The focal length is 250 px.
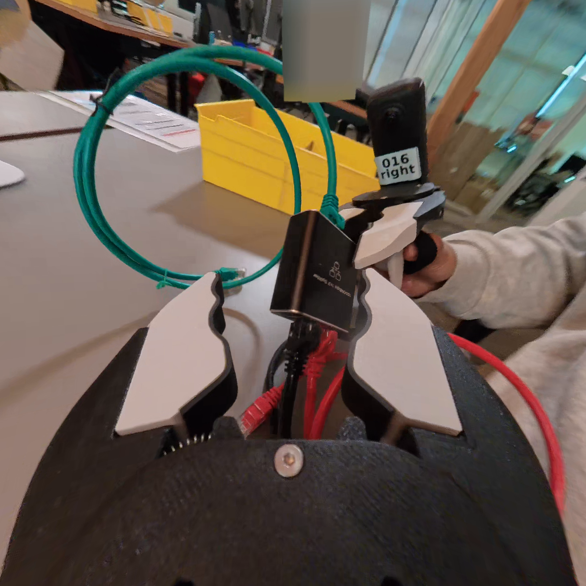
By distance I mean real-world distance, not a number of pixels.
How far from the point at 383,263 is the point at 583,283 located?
0.24 m

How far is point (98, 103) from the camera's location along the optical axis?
0.389 feet

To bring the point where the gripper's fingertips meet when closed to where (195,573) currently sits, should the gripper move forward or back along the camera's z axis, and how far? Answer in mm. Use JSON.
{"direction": "back", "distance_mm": 107}

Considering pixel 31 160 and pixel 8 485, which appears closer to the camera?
pixel 8 485

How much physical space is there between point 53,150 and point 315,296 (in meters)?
0.46

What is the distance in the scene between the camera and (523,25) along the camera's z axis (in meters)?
3.84

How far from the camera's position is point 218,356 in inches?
3.07

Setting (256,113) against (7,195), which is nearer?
(7,195)

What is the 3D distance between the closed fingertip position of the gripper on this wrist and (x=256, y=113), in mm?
501

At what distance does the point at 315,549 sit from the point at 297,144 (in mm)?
588

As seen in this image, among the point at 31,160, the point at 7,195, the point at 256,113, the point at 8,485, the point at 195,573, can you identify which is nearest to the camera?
the point at 195,573

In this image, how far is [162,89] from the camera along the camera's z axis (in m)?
3.56

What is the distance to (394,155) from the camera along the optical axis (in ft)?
0.76

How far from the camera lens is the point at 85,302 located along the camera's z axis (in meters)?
0.20

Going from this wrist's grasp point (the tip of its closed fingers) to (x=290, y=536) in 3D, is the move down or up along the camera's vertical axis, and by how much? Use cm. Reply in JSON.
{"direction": "down", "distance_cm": 5.0}

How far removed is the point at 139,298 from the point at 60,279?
0.06 meters

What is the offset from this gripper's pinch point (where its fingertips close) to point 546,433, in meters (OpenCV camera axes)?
(0.164, 0.100, 0.014)

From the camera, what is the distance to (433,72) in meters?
4.81

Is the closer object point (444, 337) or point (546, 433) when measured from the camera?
point (444, 337)

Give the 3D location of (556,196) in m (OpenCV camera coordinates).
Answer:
(2.415, -0.884, 2.250)

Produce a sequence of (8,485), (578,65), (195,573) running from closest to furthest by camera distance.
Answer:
1. (195,573)
2. (8,485)
3. (578,65)

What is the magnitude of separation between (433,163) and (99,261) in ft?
12.85

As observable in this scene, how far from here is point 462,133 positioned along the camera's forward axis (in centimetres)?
335.4

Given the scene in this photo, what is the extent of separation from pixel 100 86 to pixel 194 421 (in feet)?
10.36

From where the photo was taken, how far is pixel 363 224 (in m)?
0.21

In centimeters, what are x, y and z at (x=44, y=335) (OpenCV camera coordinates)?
(-17.5, 3.0, 17.3)

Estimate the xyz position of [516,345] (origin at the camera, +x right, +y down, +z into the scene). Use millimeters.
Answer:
(428, 100, 471)
